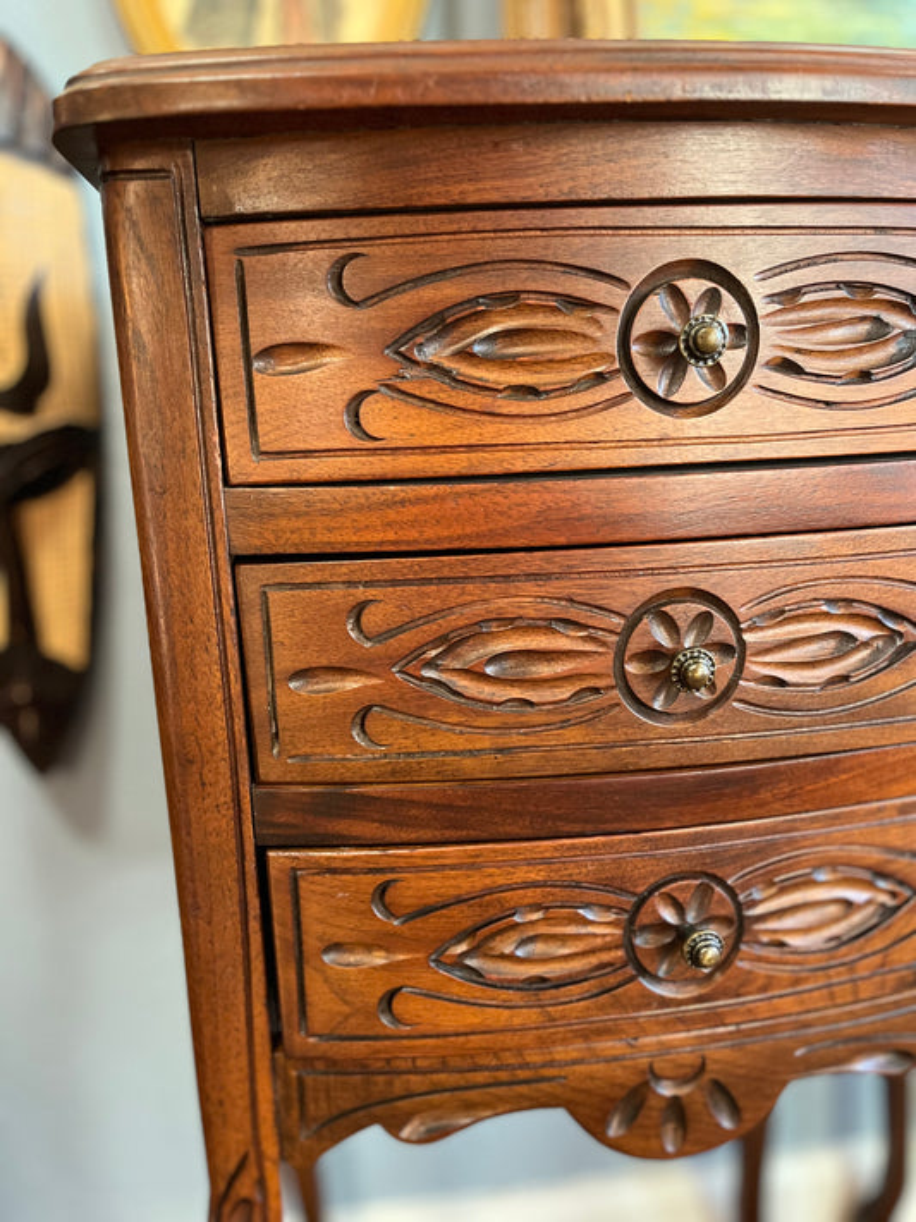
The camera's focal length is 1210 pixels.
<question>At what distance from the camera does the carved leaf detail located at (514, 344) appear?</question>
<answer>Approximately 19.8 inches</answer>
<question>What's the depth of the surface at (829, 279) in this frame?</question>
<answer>Approximately 20.0 inches</answer>
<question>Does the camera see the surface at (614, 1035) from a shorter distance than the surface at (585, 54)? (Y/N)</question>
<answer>N</answer>
